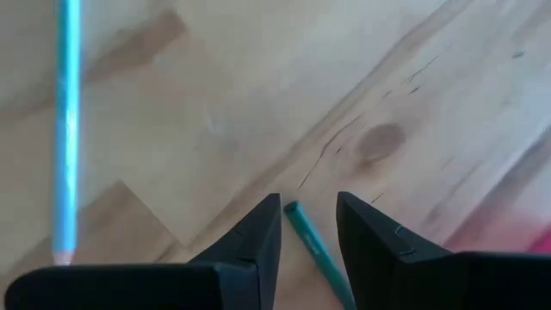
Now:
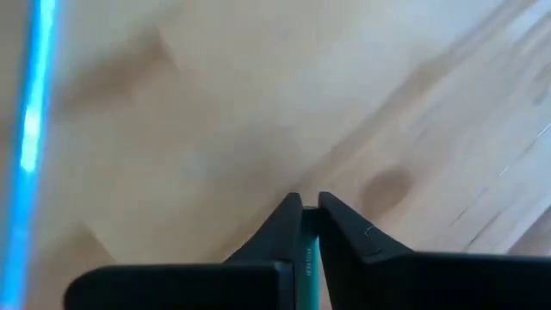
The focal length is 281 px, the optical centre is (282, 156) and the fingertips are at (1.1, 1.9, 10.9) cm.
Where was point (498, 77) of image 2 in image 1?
[482, 34]
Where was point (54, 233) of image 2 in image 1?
[98, 189]
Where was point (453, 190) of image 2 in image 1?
[440, 142]
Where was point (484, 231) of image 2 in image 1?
[468, 176]
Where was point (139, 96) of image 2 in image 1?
[161, 65]
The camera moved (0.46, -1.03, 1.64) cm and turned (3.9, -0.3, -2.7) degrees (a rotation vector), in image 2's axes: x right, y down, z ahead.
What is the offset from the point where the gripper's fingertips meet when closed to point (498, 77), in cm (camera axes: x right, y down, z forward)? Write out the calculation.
Same point in image 1: (482, 34)
Lens distortion: small
Without the rotation = (482, 34) rotated by (-3.9, 0.3, 2.7) degrees = (484, 65)
Disparity in x = 484 - 498 = -14 px
Pixels from centre = 484 - 282 = 202 px
Depth = (focal length * move right - pixels from centre * move ahead) / disparity = (281 * 0.46 - 202 * 1.64) / (-14) = (129.26 - 331.28) / (-14) = -202.02 / (-14) = 14.4 cm
Right of the camera: about 11.3 cm
Down from the camera: about -4.1 cm
From the fingertips = (right, down, depth) - fingertips = (11.3, -4.1, 14.4) - (1.1, 1.9, 10.9) = (10.2, -6.0, 3.5) cm
If I closed now, would that point be between the fingertips? no
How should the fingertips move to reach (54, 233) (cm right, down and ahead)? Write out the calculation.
Same point in image 1: (98, 189)
Lens distortion: small
Without the rotation = (98, 189) rotated by (-3.9, 0.3, 2.7) degrees = (97, 200)
Disparity in x = 97 - 54 = 43 px
Pixels from centre = 97 - 282 = -185 px
Depth = (focal length * move right - pixels from centre * move ahead) / disparity = (281 * 0.46 - (-185) * 1.64) / 43 = (129.26 - (-303.4)) / 43 = 432.66 / 43 = 10.1 cm
Right of the camera = (x - centre x) * depth / focal length = (54 - 282) * 10.1 / 281 = -8.2 cm
Down from the camera = (y - centre y) * depth / focal length = (233 - 156) * 10.1 / 281 = 2.8 cm
From the fingertips = (right, down, depth) - fingertips = (-8.2, 2.8, 10.1) - (1.1, 1.9, 10.9) = (-9.3, 0.9, -0.8) cm
If I closed now, would that point be between the fingertips? no
